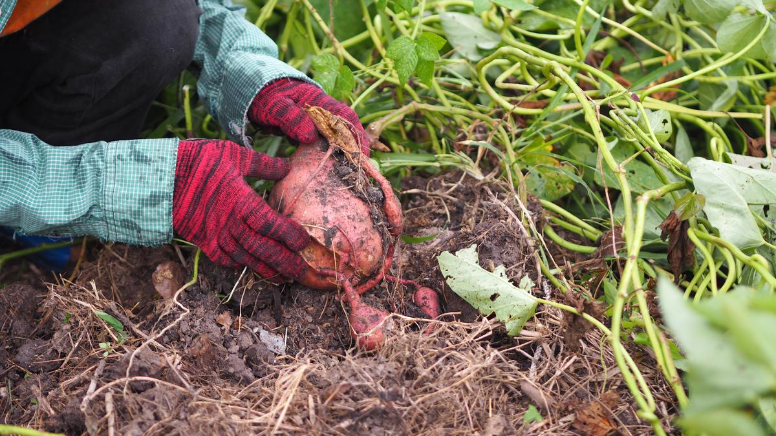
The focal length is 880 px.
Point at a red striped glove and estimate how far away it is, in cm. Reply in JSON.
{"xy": [234, 209], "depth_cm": 87.8}
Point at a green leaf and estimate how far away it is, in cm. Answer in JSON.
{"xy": [488, 289], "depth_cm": 85.4}
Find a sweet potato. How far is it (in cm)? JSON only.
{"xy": [344, 221], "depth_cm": 88.7}
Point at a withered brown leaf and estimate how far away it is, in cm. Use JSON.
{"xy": [678, 243], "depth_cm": 87.2}
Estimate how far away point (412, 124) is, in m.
1.156
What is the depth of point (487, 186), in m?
1.001
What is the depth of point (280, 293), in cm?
92.7
